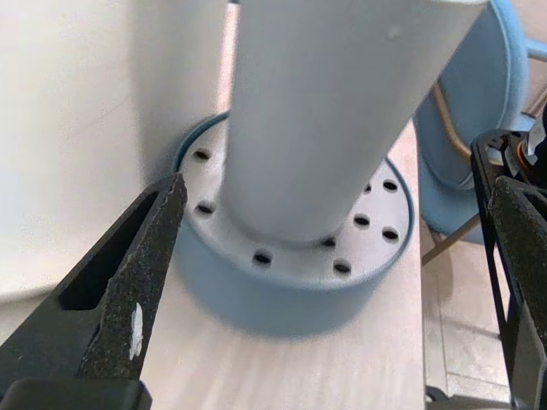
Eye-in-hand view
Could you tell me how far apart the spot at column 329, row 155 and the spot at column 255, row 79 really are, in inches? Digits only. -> 1.4
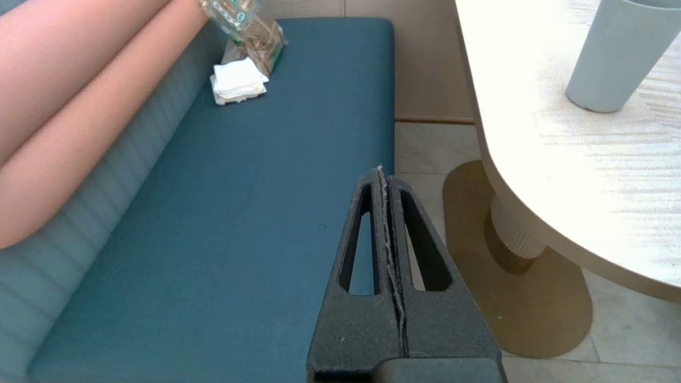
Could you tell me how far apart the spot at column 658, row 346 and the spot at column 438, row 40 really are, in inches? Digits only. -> 47.2
